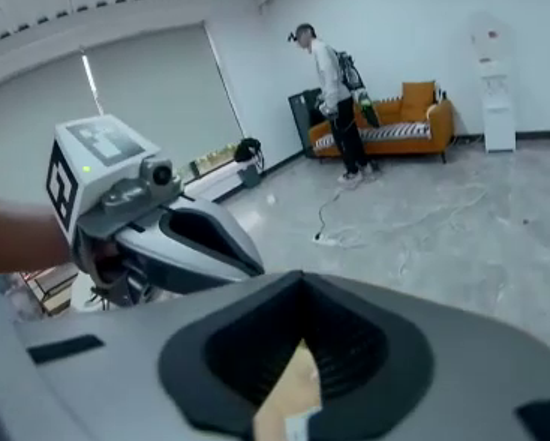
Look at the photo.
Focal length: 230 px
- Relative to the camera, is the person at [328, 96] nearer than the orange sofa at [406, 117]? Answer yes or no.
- Yes
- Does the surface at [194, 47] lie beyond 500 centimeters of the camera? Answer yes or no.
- No
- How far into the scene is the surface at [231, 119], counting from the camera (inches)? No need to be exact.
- Approximately 127 inches
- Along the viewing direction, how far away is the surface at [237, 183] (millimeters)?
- Approximately 3378 millimeters
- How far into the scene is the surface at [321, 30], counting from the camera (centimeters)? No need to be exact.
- Approximately 234 centimeters
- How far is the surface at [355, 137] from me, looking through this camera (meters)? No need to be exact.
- Approximately 2.03 meters
